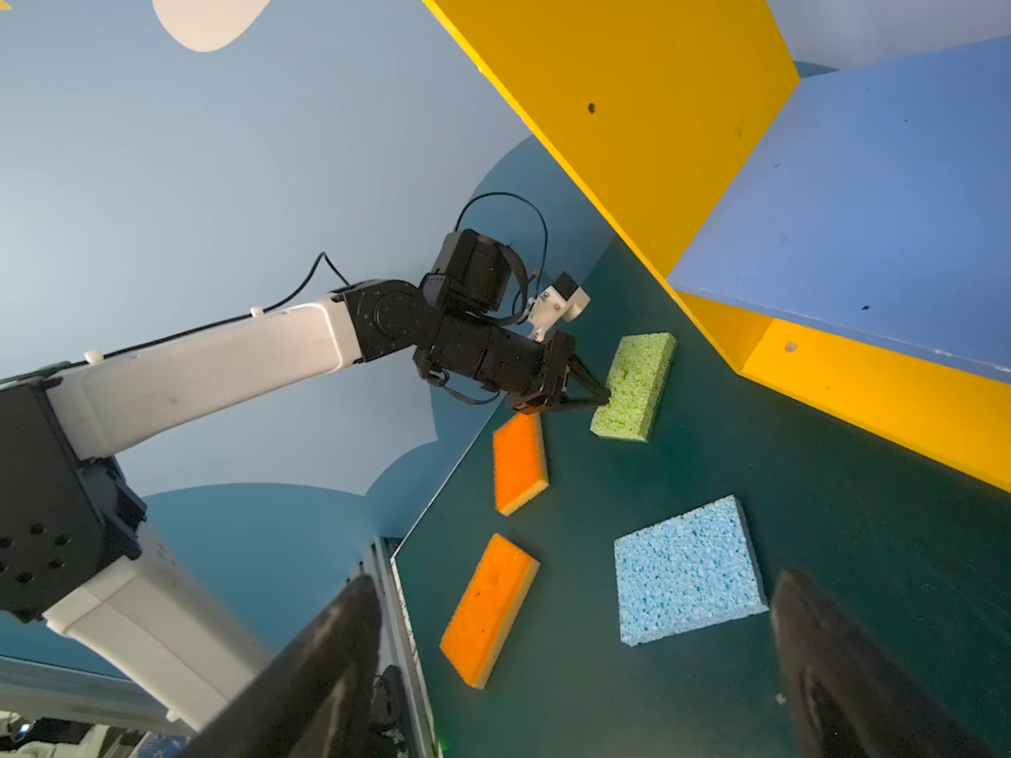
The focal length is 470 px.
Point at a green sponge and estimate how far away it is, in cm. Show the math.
Position in the image: (640, 365)
Edges: (617, 438), (648, 334)
Size in pixels = √((648 − 617)² + (438 − 334)²) = 109 px
Physical size ≈ 11.9 cm
Depth = focal length × physical size / size in pixels = 470 × 11.9 / 109 = 51.3 cm
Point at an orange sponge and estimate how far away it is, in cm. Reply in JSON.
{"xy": [500, 584], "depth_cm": 49.2}
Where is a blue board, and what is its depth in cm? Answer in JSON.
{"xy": [976, 207], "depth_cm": 23.9}
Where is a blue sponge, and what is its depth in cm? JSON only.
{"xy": [686, 569], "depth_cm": 37.4}
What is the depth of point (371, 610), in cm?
10.0
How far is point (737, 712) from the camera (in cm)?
31.3
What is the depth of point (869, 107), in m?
0.330
